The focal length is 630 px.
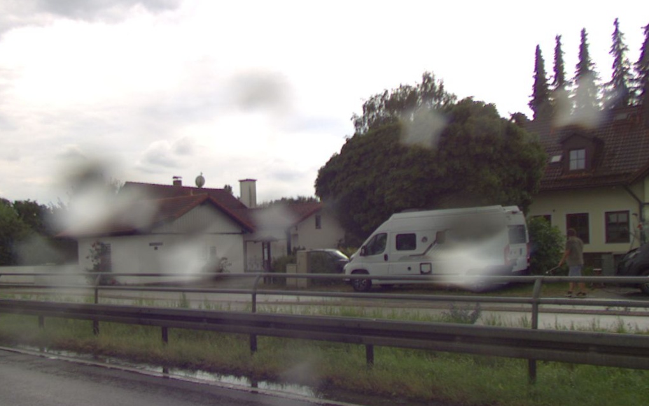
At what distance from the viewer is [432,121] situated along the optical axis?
25673mm

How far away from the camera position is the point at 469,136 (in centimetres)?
2399

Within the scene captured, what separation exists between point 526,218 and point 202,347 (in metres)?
14.0

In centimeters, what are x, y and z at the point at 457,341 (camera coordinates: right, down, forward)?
(143, 148, 709)

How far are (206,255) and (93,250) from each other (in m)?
6.45

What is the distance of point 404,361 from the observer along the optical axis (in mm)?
8531

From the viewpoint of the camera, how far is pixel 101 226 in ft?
116

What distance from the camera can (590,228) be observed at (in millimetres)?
38273

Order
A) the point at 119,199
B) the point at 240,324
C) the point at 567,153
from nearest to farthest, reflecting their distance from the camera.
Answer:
the point at 240,324 → the point at 567,153 → the point at 119,199

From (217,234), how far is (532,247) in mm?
19111

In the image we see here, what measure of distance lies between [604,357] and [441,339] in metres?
1.61

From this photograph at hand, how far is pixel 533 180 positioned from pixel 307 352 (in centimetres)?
1905

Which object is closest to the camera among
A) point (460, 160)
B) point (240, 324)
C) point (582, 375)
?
point (582, 375)

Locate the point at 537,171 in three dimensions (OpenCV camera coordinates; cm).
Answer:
(798, -109, 2566)

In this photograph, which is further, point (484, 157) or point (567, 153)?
point (567, 153)

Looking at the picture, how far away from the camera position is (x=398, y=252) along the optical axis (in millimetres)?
21338

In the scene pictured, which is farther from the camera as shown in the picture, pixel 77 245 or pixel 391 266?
pixel 77 245

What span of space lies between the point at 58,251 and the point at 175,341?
1259 inches

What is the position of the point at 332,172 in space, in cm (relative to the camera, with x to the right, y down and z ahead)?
(27, -119, 2673)

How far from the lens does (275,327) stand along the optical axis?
28.1 ft

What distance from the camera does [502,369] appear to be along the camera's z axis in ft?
26.6

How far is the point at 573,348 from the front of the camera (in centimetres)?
646
